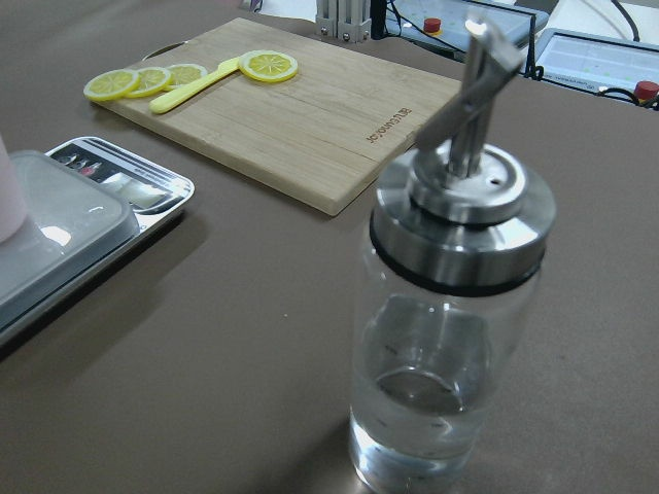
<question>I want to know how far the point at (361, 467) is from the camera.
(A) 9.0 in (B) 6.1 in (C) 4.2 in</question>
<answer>(A)</answer>
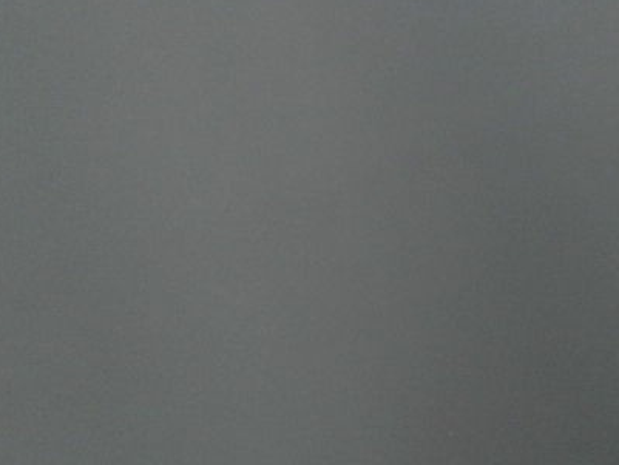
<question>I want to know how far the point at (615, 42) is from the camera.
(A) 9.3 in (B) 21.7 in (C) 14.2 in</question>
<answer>(C)</answer>
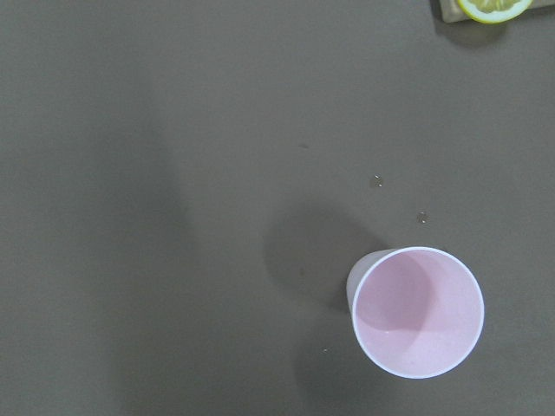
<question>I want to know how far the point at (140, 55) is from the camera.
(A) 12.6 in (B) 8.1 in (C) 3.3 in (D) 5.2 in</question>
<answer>(A)</answer>
